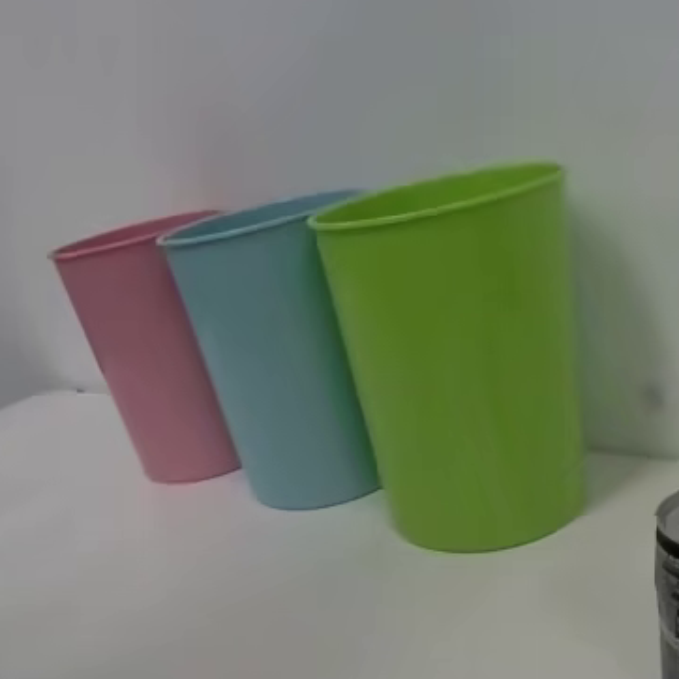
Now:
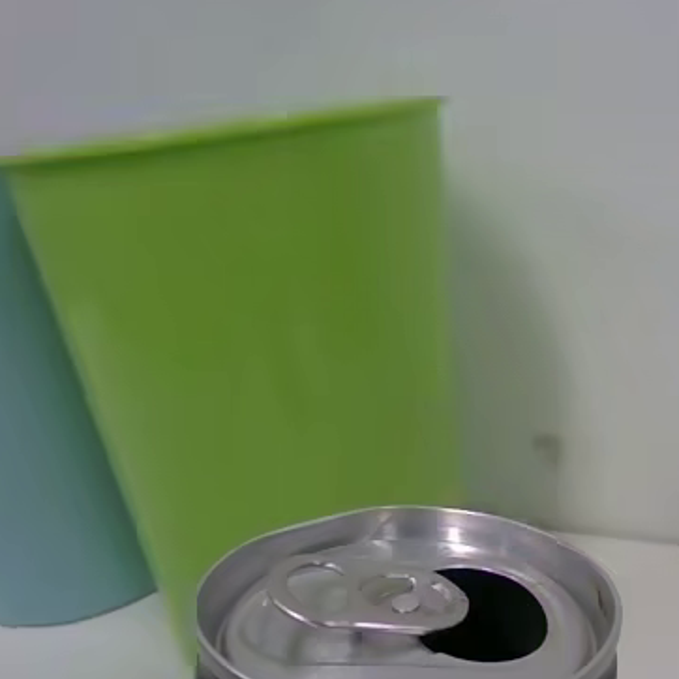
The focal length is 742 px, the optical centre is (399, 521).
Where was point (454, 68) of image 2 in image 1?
[583, 137]
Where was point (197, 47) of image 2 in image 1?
[415, 128]
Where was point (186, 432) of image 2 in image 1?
[407, 376]
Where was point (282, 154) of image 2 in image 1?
[466, 221]
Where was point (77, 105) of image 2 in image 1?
[334, 167]
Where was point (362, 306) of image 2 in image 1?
[510, 301]
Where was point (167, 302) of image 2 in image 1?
[401, 302]
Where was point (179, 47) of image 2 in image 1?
[403, 129]
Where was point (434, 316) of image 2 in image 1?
[557, 305]
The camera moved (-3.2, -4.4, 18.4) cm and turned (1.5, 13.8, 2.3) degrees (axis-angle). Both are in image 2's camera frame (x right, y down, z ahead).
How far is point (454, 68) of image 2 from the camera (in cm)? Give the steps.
Same point in image 1: (583, 137)
Lens distortion: too large to triangulate
Depth: about 32.4 cm
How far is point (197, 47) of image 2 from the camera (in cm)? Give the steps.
Same point in image 1: (415, 128)
Lens distortion: too large to triangulate
Depth: about 36.5 cm
